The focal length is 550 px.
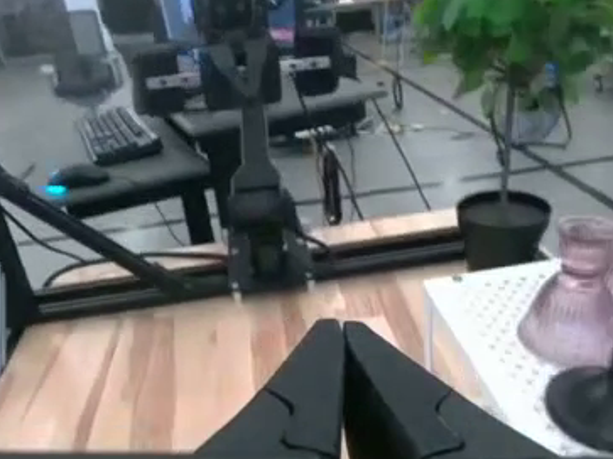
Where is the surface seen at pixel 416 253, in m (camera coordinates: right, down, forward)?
(0.166, 0.038, 0.841)

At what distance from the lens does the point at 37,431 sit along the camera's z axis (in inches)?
23.12

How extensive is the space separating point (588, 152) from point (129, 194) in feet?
10.616

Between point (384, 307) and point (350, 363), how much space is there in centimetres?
67.3

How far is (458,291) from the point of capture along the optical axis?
48.1cm

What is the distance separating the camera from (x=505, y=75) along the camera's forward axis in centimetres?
64.2

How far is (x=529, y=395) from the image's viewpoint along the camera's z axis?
14.17 inches

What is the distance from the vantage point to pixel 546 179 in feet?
10.669

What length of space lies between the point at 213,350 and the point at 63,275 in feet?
1.197

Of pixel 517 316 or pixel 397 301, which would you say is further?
pixel 397 301

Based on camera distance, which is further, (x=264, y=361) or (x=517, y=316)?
(x=264, y=361)

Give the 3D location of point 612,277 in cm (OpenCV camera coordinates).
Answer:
(22.7, 3.6, 41.3)

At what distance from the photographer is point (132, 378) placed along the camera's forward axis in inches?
25.81

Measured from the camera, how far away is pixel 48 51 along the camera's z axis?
415.2cm

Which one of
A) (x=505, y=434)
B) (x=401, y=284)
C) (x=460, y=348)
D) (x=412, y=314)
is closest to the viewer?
(x=505, y=434)

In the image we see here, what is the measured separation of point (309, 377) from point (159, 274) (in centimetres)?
75.0

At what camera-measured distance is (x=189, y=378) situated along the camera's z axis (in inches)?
25.45

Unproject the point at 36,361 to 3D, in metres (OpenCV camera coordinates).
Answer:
(-0.355, 0.174, 0.702)

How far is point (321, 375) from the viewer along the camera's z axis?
0.078 meters

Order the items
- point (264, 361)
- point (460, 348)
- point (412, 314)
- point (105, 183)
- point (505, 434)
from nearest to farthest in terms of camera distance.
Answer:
point (505, 434), point (460, 348), point (264, 361), point (412, 314), point (105, 183)

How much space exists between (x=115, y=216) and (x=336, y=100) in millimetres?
551

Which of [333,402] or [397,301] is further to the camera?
[397,301]

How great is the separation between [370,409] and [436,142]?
4.063m
